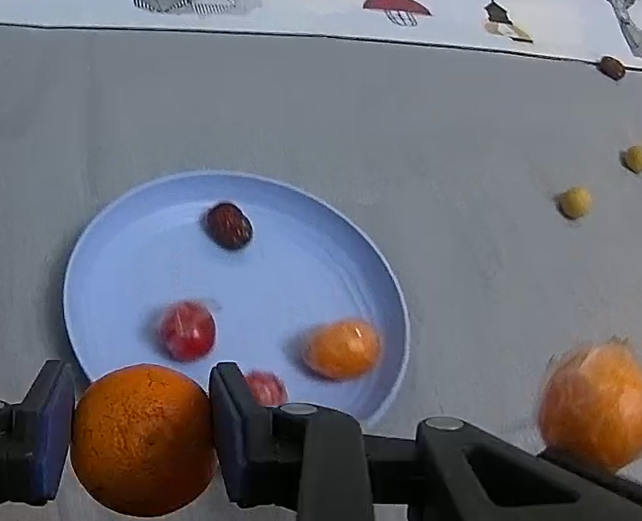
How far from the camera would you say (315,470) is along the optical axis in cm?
8.9

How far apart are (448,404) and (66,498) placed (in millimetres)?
224

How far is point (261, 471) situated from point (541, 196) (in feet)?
1.619

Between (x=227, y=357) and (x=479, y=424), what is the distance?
158mm

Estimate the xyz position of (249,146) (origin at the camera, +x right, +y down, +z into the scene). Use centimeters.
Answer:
(-5.2, -8.4, 48.9)

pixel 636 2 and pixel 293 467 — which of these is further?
pixel 636 2

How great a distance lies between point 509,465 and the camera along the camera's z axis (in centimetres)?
9.4

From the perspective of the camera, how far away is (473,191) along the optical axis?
524mm

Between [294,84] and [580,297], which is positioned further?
[294,84]

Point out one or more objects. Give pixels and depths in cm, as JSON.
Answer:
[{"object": "wrapped orange", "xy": [342, 348], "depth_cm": 36.7}, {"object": "light blue plate", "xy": [130, 244], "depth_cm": 38.9}, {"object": "red fruit", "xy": [188, 332], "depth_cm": 34.8}, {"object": "dark red date", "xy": [231, 226], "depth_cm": 41.0}]

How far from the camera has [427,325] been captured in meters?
0.429

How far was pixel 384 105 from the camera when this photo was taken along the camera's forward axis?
0.564m

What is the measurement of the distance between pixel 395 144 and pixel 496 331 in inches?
6.94

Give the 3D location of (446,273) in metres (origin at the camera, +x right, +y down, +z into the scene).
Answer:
(0.088, 0.010, 0.462)

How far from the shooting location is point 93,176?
42.7 cm

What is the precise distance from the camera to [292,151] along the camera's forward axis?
49.7cm

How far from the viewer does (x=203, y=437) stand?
0.435 feet

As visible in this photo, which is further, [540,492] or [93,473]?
[93,473]
